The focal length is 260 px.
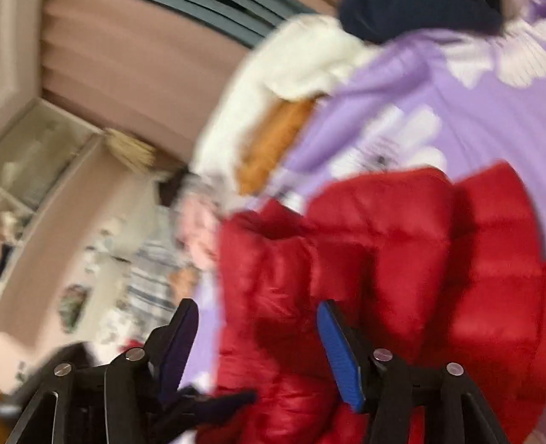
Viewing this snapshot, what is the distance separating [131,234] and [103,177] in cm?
61.9

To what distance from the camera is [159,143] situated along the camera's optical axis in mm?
1687

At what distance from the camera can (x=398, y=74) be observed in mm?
316

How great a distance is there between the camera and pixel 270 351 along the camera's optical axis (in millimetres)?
161

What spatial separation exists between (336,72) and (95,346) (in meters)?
1.41

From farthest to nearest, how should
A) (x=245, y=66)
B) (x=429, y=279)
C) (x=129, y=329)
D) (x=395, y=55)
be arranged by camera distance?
(x=129, y=329), (x=245, y=66), (x=395, y=55), (x=429, y=279)

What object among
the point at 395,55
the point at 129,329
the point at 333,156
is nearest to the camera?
the point at 395,55

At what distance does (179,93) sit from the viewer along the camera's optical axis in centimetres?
134.4

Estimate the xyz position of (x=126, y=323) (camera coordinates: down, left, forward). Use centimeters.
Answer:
(45.7, 66.5, 98.8)

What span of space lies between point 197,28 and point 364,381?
1443mm

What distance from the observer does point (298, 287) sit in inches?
6.68

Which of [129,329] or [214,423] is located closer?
[214,423]

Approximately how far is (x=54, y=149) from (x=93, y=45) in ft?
2.83

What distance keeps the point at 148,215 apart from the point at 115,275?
446 mm

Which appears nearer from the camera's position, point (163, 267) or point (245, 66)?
point (245, 66)

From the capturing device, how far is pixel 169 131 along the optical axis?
5.229 feet

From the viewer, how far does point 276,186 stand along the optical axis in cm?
59.6

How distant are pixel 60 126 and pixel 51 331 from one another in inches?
60.61

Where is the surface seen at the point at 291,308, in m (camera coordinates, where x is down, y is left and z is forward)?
(0.058, -0.013, 0.168)

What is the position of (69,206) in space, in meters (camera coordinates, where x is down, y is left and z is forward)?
(-0.138, 1.455, 1.458)

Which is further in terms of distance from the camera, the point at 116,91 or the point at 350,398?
the point at 116,91

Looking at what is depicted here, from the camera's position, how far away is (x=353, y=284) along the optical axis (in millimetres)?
168

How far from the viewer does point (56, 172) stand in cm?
137.5
